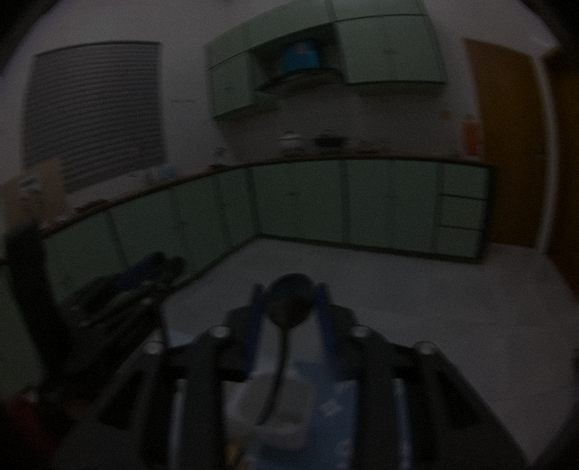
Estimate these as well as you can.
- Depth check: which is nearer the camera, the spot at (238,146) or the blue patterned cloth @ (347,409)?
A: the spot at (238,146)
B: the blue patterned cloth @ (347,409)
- B
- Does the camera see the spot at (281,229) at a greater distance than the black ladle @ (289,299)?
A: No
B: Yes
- B
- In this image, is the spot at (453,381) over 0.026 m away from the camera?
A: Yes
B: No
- A
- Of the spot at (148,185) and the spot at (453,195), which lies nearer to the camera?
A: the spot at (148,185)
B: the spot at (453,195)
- B
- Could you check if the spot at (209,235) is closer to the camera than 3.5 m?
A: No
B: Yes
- B
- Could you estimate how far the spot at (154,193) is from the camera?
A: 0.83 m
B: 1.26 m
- B
